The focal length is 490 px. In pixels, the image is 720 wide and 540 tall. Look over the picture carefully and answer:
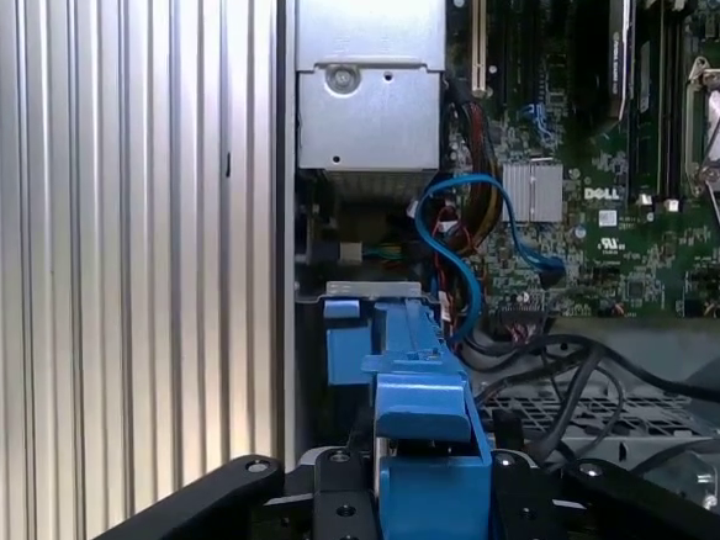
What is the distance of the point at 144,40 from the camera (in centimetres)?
37.8

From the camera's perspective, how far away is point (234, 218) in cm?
38.2

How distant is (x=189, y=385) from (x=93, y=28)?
28.4cm

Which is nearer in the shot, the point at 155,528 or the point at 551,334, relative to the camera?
the point at 155,528

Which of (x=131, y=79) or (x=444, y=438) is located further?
(x=131, y=79)

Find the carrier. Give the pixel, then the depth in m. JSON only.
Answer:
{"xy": [425, 450], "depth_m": 0.109}

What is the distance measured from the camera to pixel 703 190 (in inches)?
14.11

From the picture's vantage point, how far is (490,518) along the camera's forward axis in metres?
0.100

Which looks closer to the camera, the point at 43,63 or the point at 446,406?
the point at 446,406

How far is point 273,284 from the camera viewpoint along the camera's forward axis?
1.257 ft

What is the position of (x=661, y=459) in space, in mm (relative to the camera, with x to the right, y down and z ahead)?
(166, 104, 261)

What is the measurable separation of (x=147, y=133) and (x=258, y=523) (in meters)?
0.348

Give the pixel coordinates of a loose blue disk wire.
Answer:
(443, 248)

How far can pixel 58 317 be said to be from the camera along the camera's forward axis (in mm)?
377

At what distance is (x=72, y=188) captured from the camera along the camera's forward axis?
379 mm

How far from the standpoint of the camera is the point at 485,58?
1.135ft

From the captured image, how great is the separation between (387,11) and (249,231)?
0.696ft

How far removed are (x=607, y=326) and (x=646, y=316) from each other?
0.094ft

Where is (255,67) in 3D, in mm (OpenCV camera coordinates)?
(-80, -157, 380)
